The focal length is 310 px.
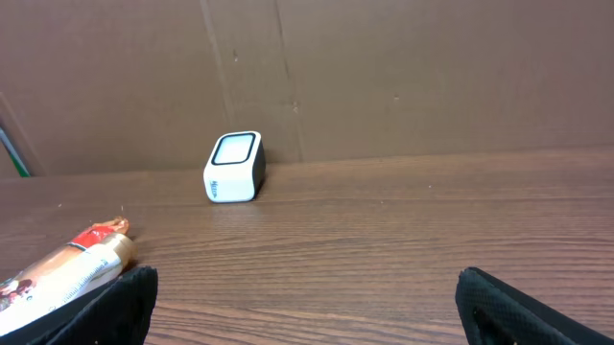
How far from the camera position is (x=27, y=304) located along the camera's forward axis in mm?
320

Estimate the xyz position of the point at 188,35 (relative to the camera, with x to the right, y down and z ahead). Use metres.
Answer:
(-0.227, -0.265, 0.606)

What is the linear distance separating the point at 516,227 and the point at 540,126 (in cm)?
26.3

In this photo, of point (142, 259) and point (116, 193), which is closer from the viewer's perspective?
point (142, 259)

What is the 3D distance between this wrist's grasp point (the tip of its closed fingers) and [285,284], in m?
0.27

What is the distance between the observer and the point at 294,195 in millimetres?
536

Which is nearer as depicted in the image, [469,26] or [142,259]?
[142,259]

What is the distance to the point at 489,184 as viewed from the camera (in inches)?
18.50

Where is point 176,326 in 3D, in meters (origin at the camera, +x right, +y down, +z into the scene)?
(-0.133, 0.161, 0.320)

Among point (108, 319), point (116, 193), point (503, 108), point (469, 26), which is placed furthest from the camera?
point (116, 193)

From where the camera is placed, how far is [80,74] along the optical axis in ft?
2.33

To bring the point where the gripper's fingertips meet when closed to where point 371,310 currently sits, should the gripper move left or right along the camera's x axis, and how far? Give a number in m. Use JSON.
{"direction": "right", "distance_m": 0.066}

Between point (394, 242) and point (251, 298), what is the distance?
18.3cm

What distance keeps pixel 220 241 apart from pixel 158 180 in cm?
33.0

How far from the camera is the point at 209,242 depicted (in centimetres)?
44.6

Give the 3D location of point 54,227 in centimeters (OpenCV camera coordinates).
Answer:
(-45.5, 10.3, 56.1)

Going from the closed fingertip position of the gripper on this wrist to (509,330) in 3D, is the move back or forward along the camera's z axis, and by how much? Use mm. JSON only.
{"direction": "back", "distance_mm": 23}

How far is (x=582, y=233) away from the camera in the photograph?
350mm

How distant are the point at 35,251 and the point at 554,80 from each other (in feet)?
2.89

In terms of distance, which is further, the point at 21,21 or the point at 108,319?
the point at 21,21

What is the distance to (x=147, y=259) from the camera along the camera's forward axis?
0.43m

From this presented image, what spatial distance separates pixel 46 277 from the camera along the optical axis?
1.208 ft

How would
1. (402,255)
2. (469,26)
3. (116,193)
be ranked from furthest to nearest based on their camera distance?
1. (116,193)
2. (469,26)
3. (402,255)

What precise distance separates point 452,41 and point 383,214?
31.0 cm

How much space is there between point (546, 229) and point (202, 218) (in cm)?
47.4

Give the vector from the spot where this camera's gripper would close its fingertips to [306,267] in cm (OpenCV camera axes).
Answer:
(0.3, 8.0, 27.3)

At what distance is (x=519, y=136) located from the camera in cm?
54.8
